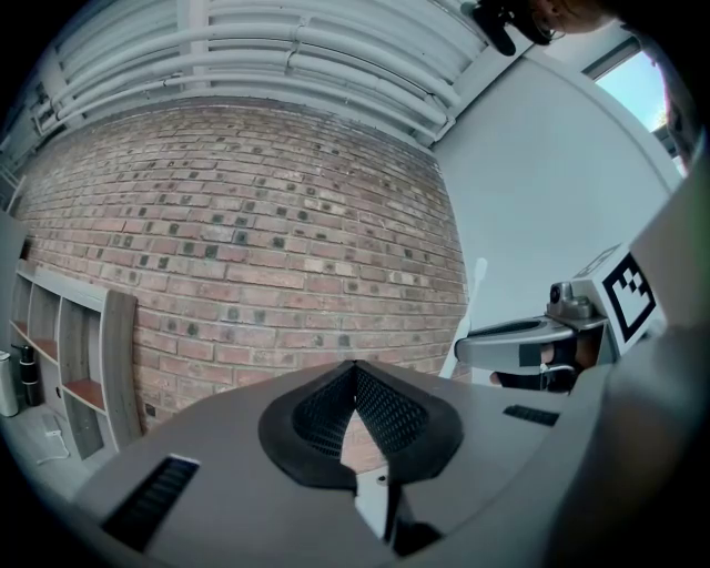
I need the actual distance from the surface at <272, 211> to the surface at <507, 252>, not the on-screen one.
104.1 cm
How far is the surface at <331, 153> to the surface at <270, 405>?
90.3 cm
Looking at this photo, what's the depth of the surface at <378, 429>?
7.0 cm
Need to know how much deeper the surface at <507, 252> is than the surface at <272, 211>.
14.1 cm
what's the real distance the surface at <378, 182> to the surface at <285, 423>
88.3 cm
Which one's nearer, the surface at <378, 182> or the surface at <270, 405>?
the surface at <270, 405>
Depth-wise, the surface at <285, 423> or the surface at <331, 153>: which comes first?
the surface at <285, 423>
